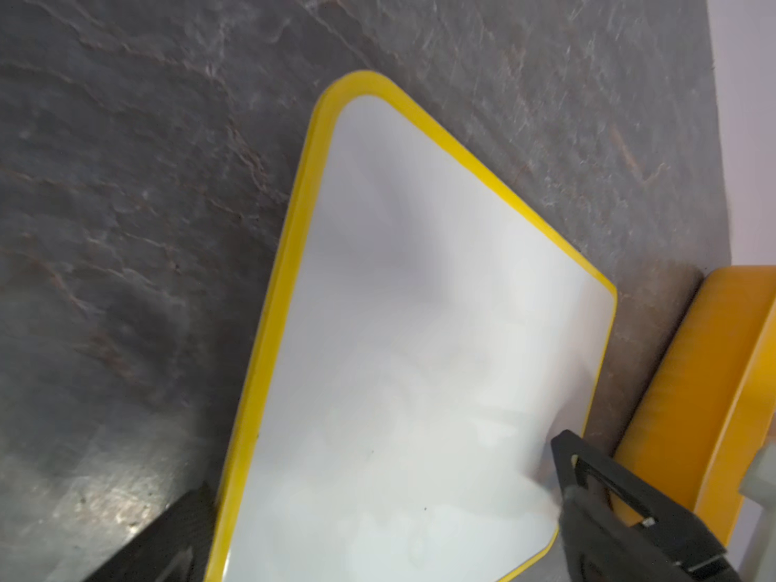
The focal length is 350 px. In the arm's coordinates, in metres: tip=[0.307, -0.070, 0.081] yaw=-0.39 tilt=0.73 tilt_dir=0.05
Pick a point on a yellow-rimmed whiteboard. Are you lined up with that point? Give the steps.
Yellow-rimmed whiteboard: pixel (432, 339)
Where the gripper would land, going straight down: (294, 432)
Error right in the image ≈ 0.064 m
Error up in the image ≈ 0.025 m
Image right, in the arm's axes = (cos(yaw), sin(yaw)) = (cos(-0.39), sin(-0.39)) = (0.925, -0.380)
Image up, in the arm's axes = (-sin(yaw), cos(yaw)) = (0.380, 0.925)
Move = error right * image right + error up * image up = 0.064 * (0.925, -0.380) + 0.025 * (0.380, 0.925) = (0.069, -0.001) m
Goal = tip + move = (0.307, -0.070) + (0.069, -0.001) = (0.376, -0.071) m
Length of the move = sqrt(0.069^2 + (-0.001)^2) = 0.069 m
Lined up (within 0.02 m)? 0.069 >= 0.02, so no
